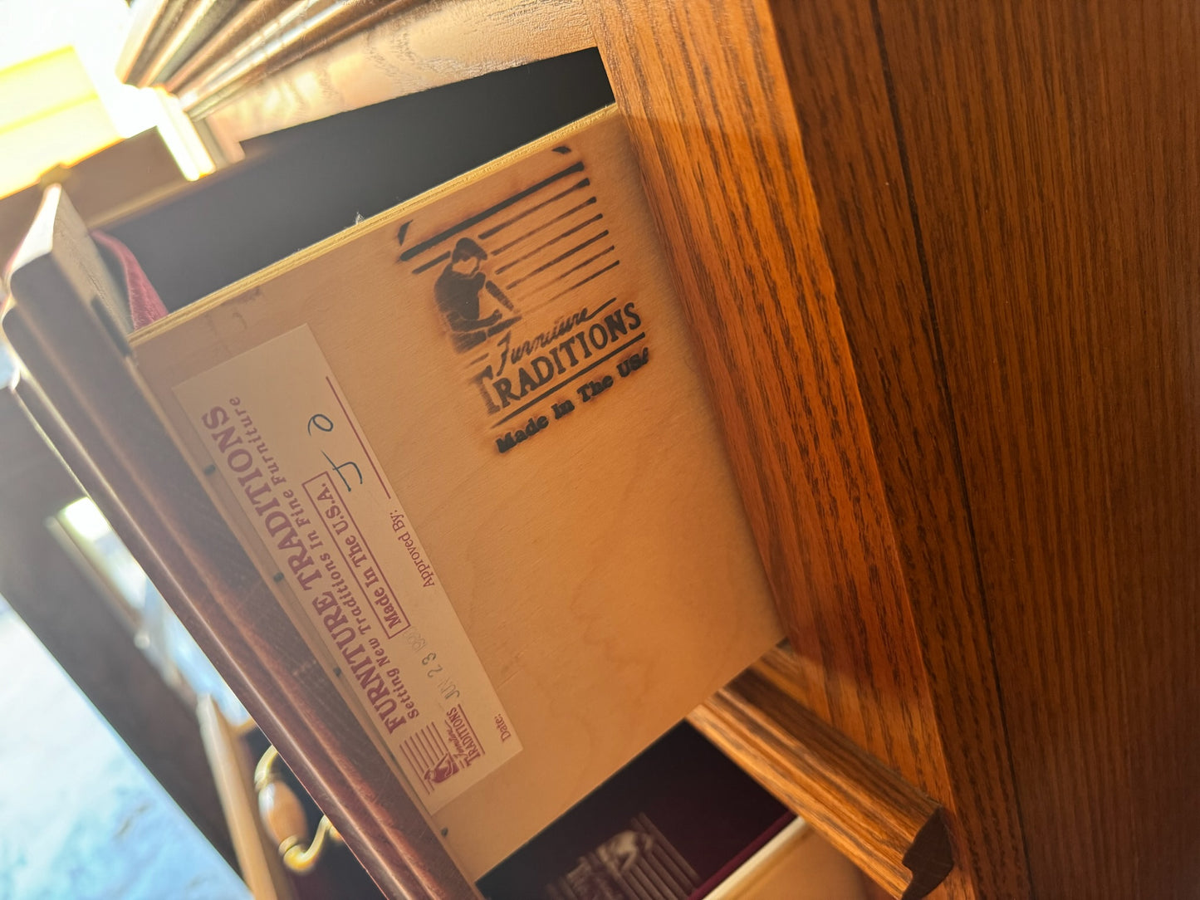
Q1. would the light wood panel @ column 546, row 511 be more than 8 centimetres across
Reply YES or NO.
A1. YES.

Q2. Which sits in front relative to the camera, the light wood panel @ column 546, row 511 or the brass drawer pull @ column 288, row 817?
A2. The light wood panel.

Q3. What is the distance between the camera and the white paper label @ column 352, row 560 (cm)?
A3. Roughly 21.4 centimetres.

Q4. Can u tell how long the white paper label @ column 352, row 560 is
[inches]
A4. Roughly 4.2 inches.

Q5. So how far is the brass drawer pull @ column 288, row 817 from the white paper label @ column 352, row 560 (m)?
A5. Roughly 0.264 metres.

